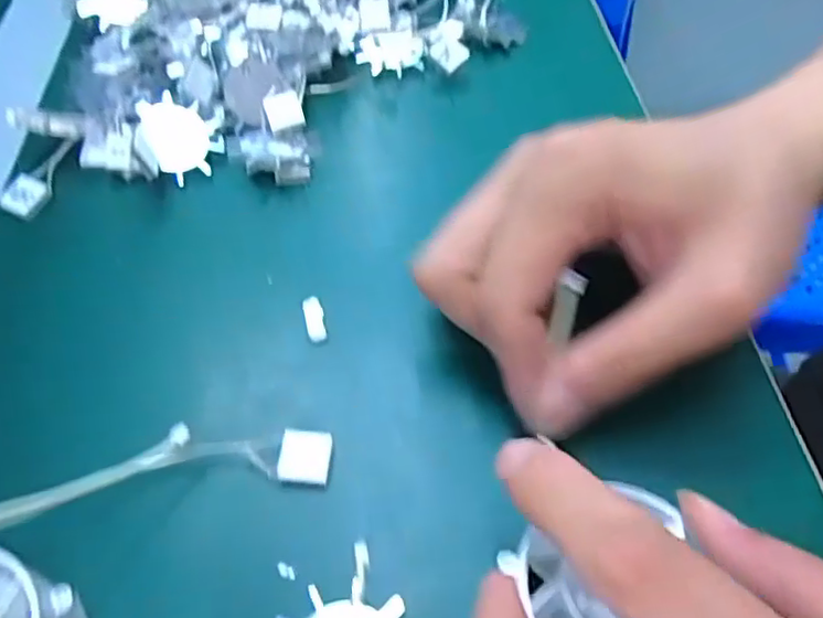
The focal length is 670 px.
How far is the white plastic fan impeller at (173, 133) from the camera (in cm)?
30.1
